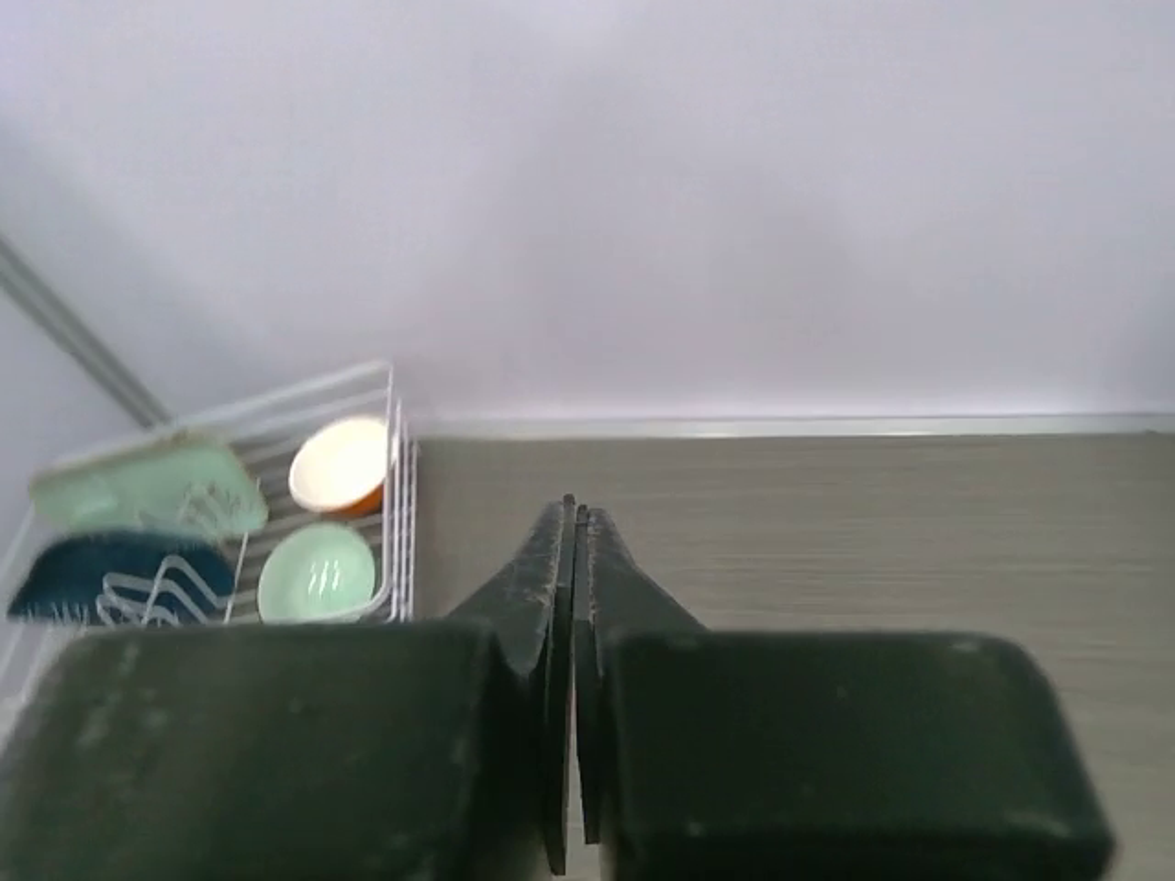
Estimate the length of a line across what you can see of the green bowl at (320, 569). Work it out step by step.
True size ≈ 10.6 cm
Opposite edges: (261, 572), (375, 572)
Size in pixels = 375 - 261 = 114 px
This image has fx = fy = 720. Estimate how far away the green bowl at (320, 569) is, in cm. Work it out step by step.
Depth = focal length * true size / size in pixels = 720 * 10.6 / 114 = 66.9 cm
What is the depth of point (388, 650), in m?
0.03
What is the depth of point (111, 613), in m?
0.67
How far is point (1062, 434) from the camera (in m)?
0.70
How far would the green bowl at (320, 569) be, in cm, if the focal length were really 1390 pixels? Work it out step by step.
Depth = focal length * true size / size in pixels = 1390 * 10.6 / 114 = 129.2 cm
